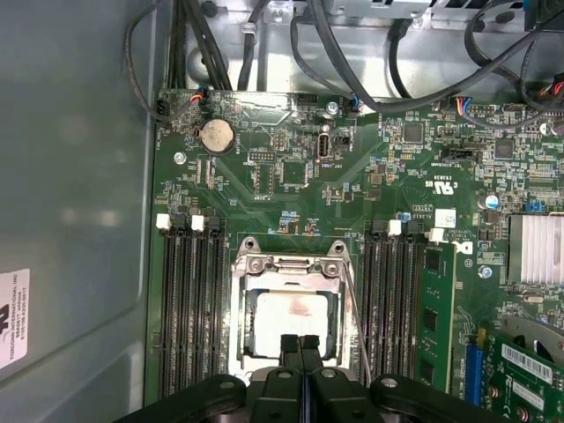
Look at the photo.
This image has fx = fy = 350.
The cpu cover at [290, 263] — depth? Measure in inches. Answer in a sentence.
Answer: The cpu cover at [290, 263] lies at roughly 8.4 inches from the camera.
How far is the surface at [331, 409] from where the picture was taken? Measure in inches. Answer in a sentence.
Answer: The surface at [331, 409] has a depth from the camera of 3.6 inches.
Does the surface at [83, 359] or the surface at [256, 122] sit farther from the camera? Answer in a sentence.
Answer: Comparing how far the surface at [83, 359] and the surface at [256, 122] are from the camera, the farther is the surface at [256, 122].
Between the surface at [209, 74] and the surface at [123, 333], which is further from where the shot was taken? Answer in a sentence.
Answer: In terms of distance to the camera, between the surface at [123, 333] and the surface at [209, 74] the larger belongs to the surface at [209, 74].
camera to the surface at [378, 208] distance pls
Measure in inches. Answer in a sentence.
Answer: The surface at [378, 208] has a depth from the camera of 8.6 inches.
Range to the surface at [443, 117]? Measure in inches. Answer in a sentence.
Answer: The surface at [443, 117] has a depth from the camera of 8.6 inches.
how far is it the surface at [443, 117] to the surface at [256, 122]
Measure in inches. Answer in a sentence.
Answer: Going straight from the surface at [443, 117] to the surface at [256, 122] covers 4.6 inches.
Estimate, in the real 3D scene, the distance from the surface at [378, 208] to the cpu cover at [290, 263]. Measure in inches. Answer in a sentence.
Answer: A straight line from the surface at [378, 208] to the cpu cover at [290, 263] would be 2.6 inches long.
